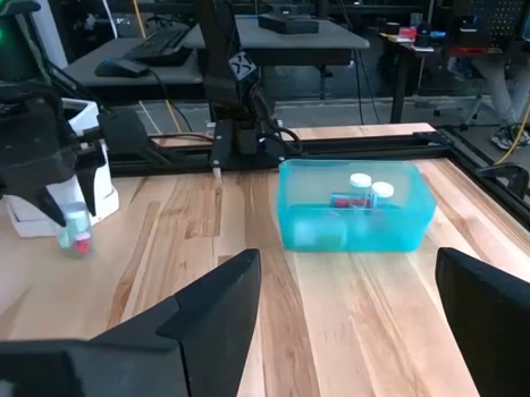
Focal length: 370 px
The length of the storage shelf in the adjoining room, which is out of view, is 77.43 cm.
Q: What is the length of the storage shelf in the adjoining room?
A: 77.43 cm
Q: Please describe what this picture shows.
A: A robotic workspace is shown, with a wooden tabletop, dark gripper fingers in the foreground, another robotic arm at the left, and a translucent container holding small capped items.
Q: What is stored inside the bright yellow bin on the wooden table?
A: The bin is teal, not yellow; it holds small white-capped containers.
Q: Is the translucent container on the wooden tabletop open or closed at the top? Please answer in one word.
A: Open
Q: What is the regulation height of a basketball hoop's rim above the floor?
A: The rim of a regulation basketball hoop stands 10 feet, or about 3.05 metres, above the floor.
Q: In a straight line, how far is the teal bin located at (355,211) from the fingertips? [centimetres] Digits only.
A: 29.6
